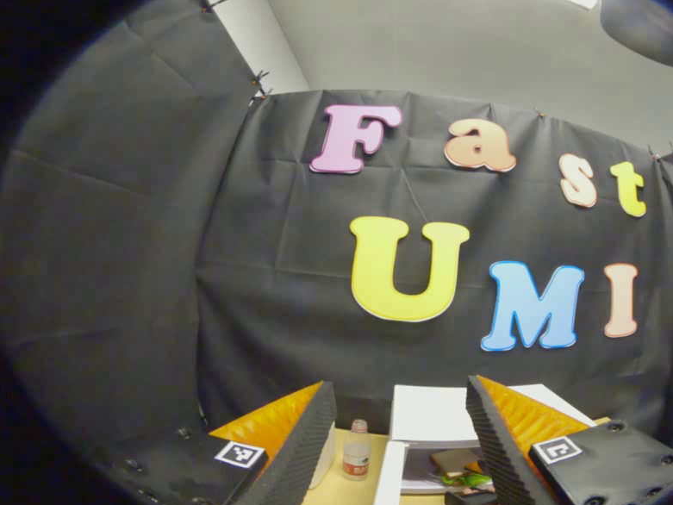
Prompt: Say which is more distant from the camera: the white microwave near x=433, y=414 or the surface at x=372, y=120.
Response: The surface at x=372, y=120 is the farther one.

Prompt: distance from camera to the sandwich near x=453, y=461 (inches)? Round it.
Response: Around 17 inches.

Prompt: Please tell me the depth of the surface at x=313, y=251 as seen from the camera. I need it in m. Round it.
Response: That's 0.82 metres.

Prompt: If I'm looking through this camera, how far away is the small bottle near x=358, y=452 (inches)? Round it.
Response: Estimated at 17 inches.

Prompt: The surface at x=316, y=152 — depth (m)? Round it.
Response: Approximately 0.93 metres.

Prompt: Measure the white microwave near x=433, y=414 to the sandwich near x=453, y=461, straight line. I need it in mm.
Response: Around 196 millimetres, point to point.

